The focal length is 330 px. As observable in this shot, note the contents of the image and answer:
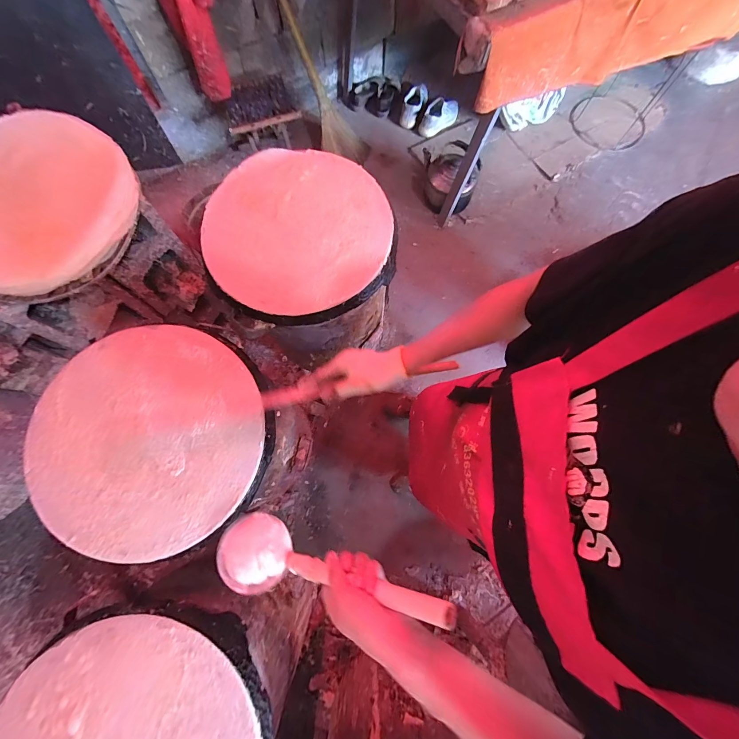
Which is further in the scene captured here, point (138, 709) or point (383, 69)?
point (383, 69)

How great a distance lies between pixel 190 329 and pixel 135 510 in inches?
12.08

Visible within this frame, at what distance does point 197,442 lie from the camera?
0.552 m

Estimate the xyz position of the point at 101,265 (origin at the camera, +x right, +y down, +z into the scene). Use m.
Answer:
(-0.552, -0.215, 0.689)

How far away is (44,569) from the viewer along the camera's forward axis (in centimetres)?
108.9

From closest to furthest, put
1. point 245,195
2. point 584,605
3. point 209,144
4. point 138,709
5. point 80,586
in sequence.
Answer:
point 584,605 → point 138,709 → point 245,195 → point 80,586 → point 209,144

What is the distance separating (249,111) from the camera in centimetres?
149.7

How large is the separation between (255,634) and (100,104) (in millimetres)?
1653

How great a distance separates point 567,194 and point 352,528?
6.528 feet

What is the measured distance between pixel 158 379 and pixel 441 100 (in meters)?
1.960

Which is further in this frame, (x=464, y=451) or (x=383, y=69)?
(x=383, y=69)

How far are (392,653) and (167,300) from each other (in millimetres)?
1119

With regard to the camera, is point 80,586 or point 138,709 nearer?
point 138,709

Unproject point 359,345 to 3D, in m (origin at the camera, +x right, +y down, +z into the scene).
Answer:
(-0.029, -0.068, 0.942)

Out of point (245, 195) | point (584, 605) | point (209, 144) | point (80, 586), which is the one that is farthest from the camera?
point (209, 144)

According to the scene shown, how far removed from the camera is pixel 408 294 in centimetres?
155.2

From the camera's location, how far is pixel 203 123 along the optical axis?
5.392 feet

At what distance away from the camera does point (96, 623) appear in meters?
0.493

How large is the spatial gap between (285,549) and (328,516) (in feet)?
3.188

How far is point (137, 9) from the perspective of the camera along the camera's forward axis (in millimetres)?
1186

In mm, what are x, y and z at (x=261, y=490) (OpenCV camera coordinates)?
(-238, 267, 737)

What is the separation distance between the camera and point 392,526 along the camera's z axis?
4.438 feet

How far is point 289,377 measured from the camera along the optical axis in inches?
60.10
